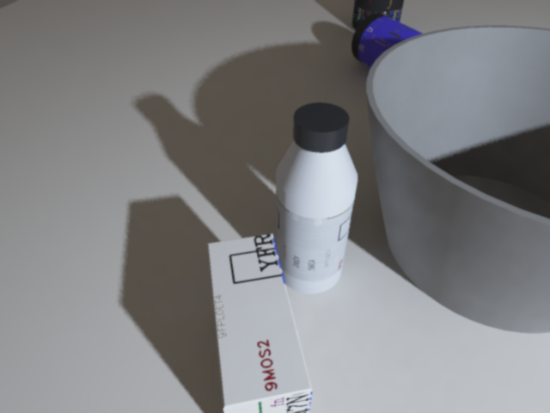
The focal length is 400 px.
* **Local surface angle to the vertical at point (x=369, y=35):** 34 deg
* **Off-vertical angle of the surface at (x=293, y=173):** 24 deg
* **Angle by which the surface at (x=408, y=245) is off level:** 74 deg
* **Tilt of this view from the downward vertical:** 46 deg
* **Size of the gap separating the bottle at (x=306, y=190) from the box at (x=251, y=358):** 1.5 cm
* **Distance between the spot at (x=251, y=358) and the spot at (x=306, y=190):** 9.4 cm
